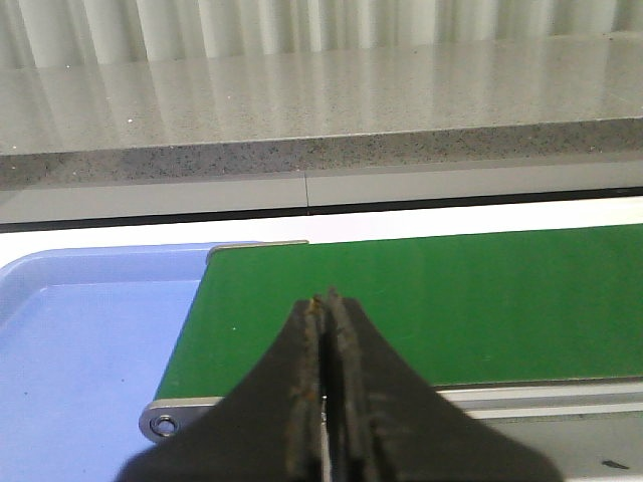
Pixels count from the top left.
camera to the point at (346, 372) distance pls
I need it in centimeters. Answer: 8.4
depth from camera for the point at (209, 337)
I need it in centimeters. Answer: 29.6
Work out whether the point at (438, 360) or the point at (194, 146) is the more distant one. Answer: point at (194, 146)
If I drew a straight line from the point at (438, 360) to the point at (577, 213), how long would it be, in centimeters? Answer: 35.3
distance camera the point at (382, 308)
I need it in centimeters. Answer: 30.6
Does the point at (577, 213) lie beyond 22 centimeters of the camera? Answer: Yep.
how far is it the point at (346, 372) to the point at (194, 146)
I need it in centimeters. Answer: 49.7
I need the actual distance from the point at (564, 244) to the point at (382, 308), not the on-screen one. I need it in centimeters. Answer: 15.0
